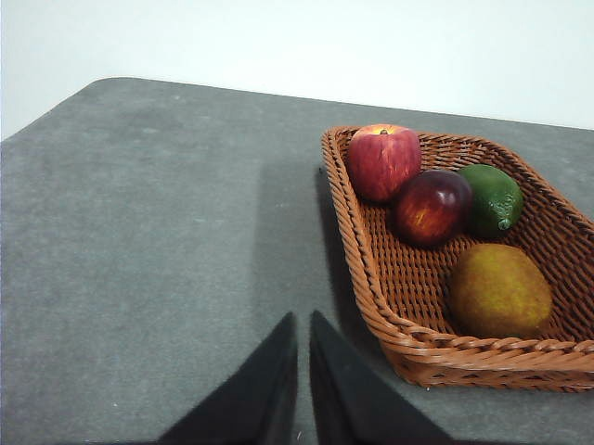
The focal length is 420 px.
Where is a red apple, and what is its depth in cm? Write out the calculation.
Location: (383, 160)
Edges: (383, 124), (383, 202)
Size in pixels = 202 - 124 = 78 px
True size ≈ 7.3 cm
Distance from the camera = focal length · true size / size in pixels = 420 · 7.3 / 78 = 39.3 cm
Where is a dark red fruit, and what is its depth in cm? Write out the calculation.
Location: (429, 206)
Edges: (419, 246), (445, 170)
Size in pixels = √((445 - 419)² + (246 - 170)²) = 80 px
True size ≈ 6.5 cm
Distance from the camera = focal length · true size / size in pixels = 420 · 6.5 / 80 = 34.1 cm
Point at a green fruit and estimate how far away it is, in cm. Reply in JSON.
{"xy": [492, 198], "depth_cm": 35.2}
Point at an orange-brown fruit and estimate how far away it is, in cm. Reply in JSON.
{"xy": [499, 289], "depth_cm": 25.3}
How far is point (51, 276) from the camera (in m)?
0.29
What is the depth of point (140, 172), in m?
0.43
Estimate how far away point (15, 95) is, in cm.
68.3
